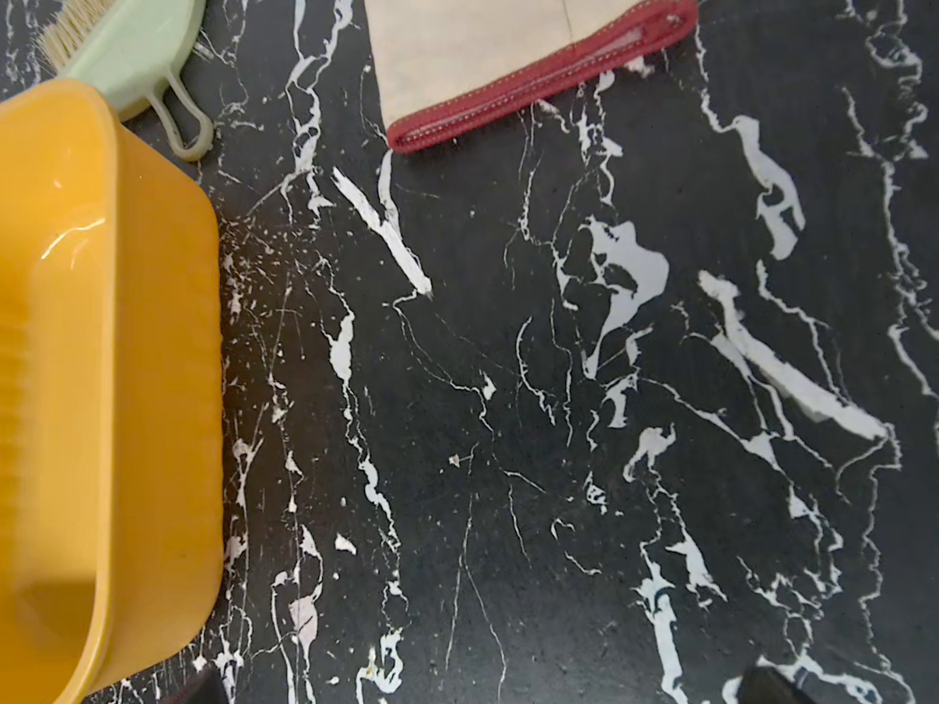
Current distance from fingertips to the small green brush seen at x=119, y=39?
About 390 mm

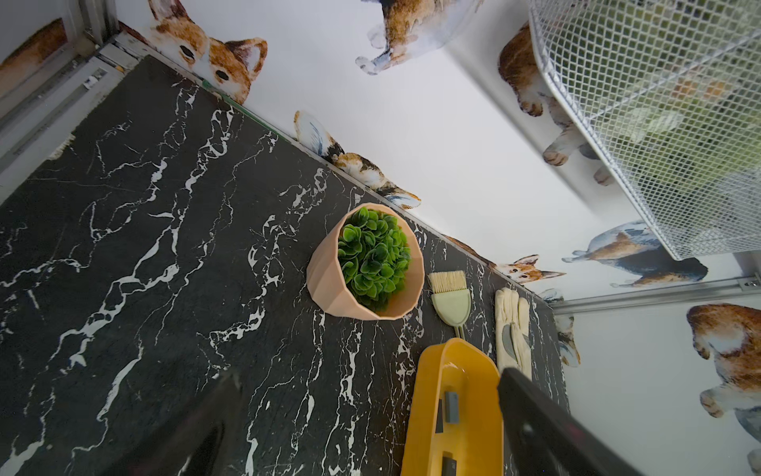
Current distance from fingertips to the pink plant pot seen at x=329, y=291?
About 226 mm

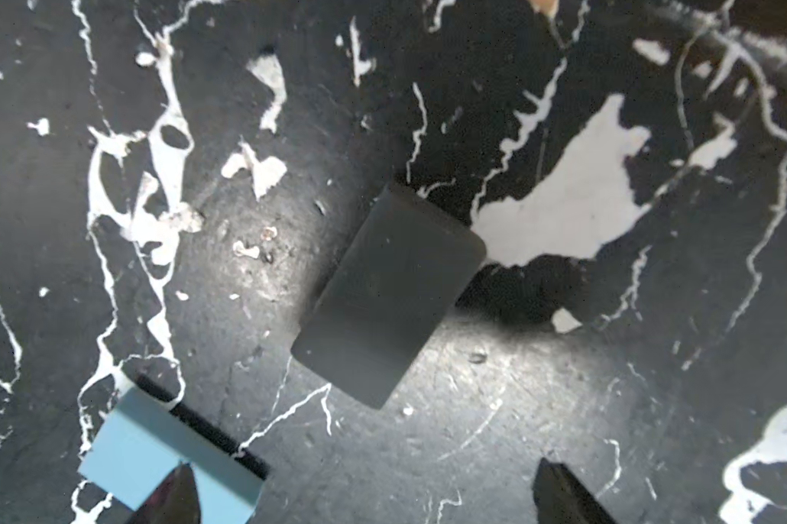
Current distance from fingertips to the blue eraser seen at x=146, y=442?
About 68 mm

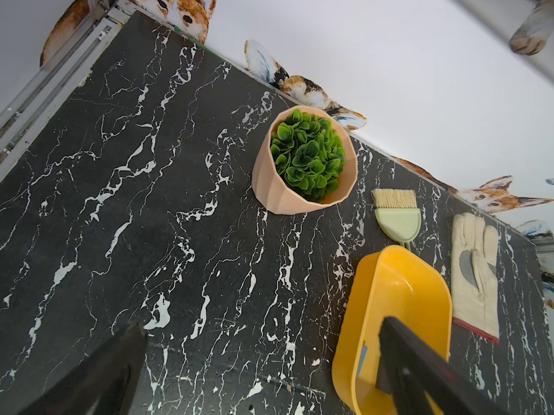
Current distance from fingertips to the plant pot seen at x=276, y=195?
About 235 mm

